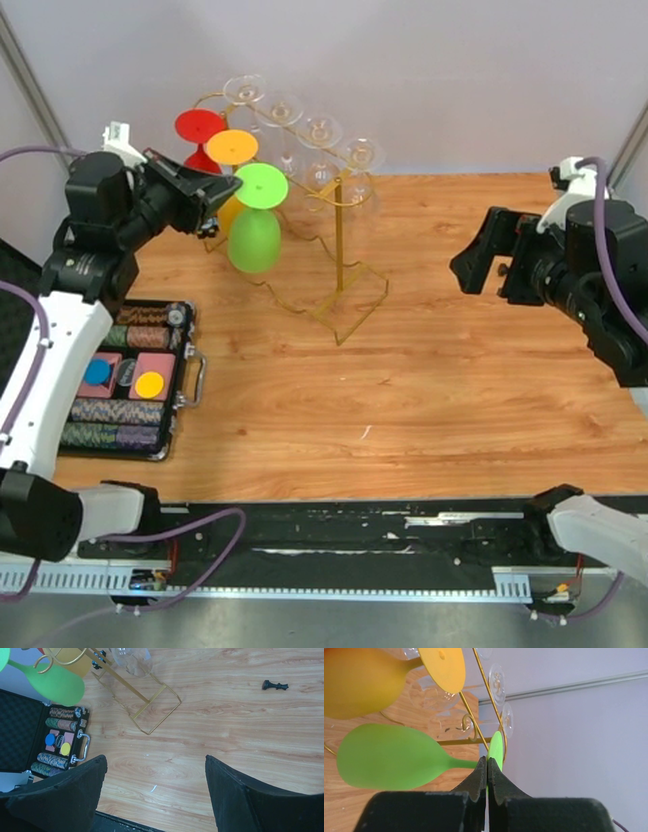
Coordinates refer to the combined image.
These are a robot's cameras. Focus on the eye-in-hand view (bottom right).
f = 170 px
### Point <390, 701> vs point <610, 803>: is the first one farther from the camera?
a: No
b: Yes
a

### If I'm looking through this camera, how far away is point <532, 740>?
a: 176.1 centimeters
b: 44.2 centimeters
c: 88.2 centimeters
c

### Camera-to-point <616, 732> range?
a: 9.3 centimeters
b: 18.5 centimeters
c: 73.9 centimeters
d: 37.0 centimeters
c

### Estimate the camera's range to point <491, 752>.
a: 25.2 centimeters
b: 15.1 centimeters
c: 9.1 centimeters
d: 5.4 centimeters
b

